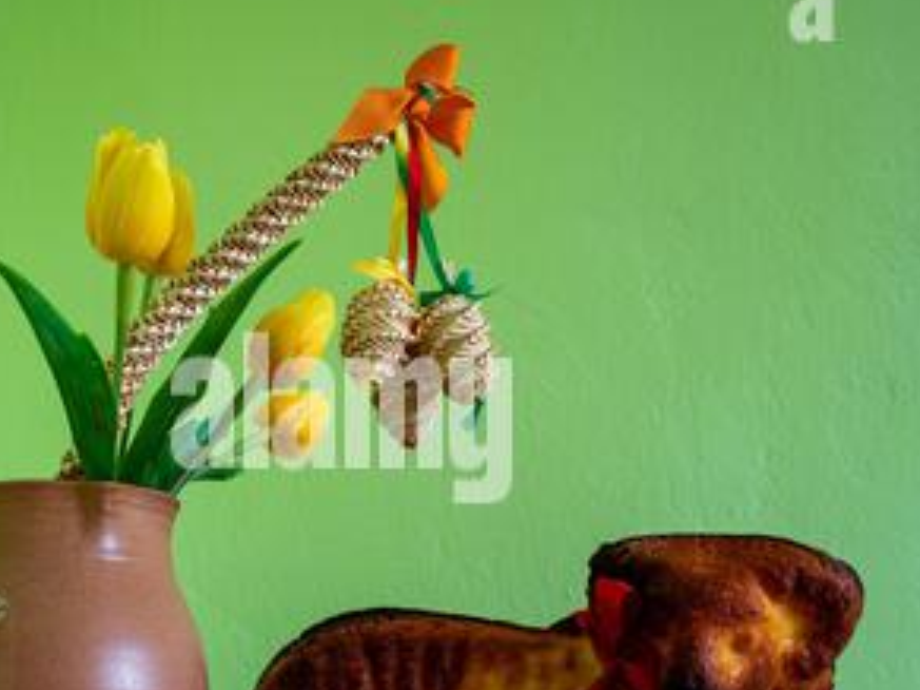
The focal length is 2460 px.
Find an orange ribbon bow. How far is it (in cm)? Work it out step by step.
Location: (418, 115)
Endpoints: (422, 204), (437, 45)
Span in the image = √((437 - 422)² + (204 - 45)²) = 160 px
True span ≈ 7.9 cm
Depth = focal length · true span / span in the image = 2460 · 7.9 / 160 = 121.5 cm
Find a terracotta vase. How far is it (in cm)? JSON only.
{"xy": [52, 675], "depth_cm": 105.3}
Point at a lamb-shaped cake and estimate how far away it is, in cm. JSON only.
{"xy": [573, 682], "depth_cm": 118.8}
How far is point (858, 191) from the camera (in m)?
1.475
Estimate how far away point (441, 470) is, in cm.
146.2
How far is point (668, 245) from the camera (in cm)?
147.9
